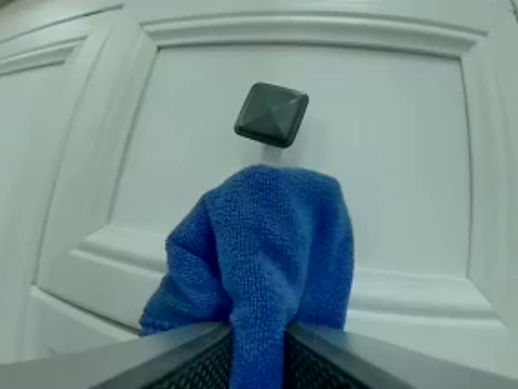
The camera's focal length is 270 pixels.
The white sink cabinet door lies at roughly 12.6 cm from the camera.
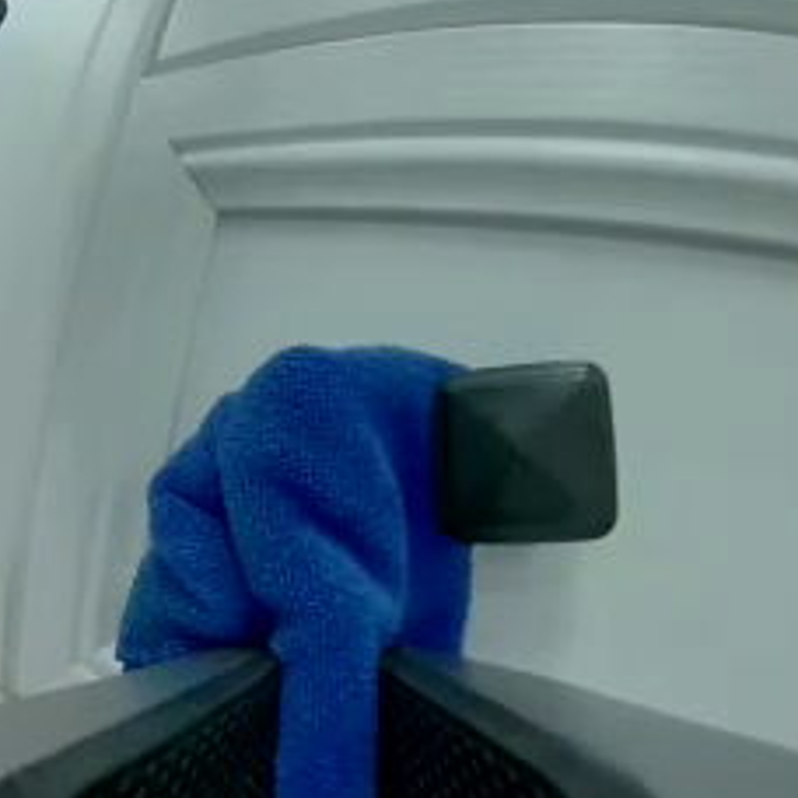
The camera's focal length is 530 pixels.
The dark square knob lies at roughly 8.3 cm from the camera.
